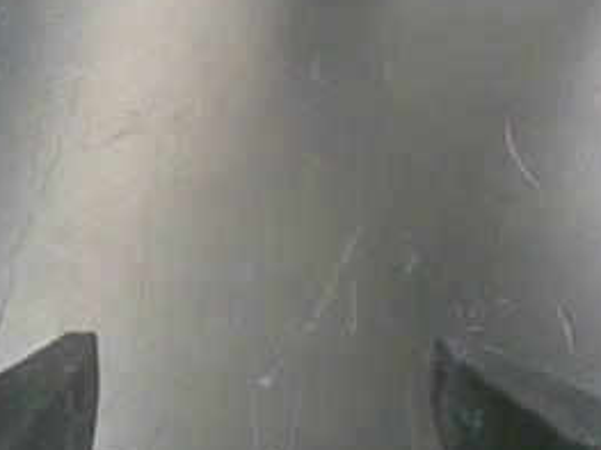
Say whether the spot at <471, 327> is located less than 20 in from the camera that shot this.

yes

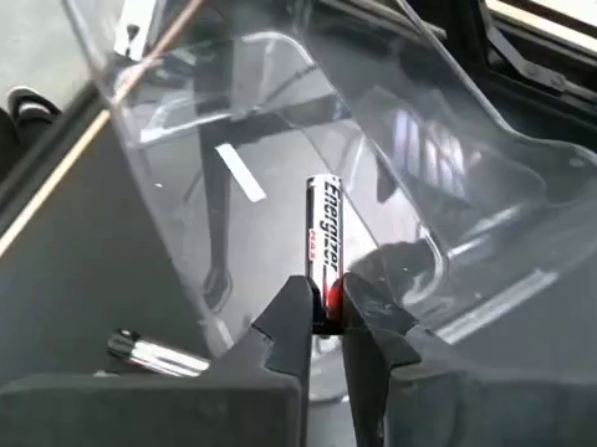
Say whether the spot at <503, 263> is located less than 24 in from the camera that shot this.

yes

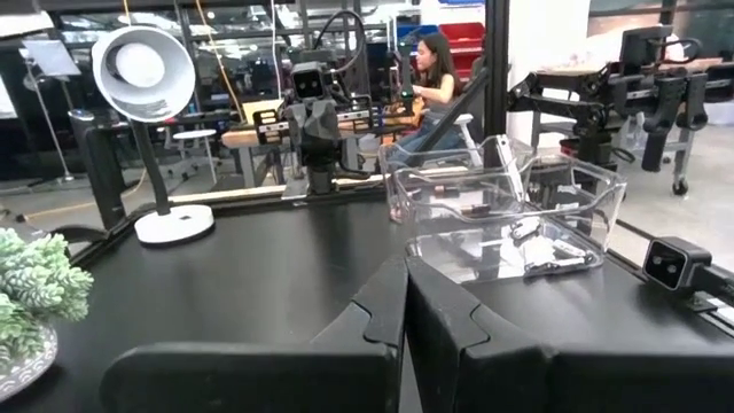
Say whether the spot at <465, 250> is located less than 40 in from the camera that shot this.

yes

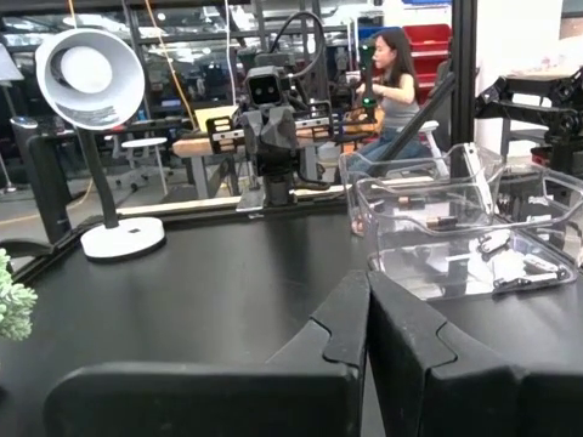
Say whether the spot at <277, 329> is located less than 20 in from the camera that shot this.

yes

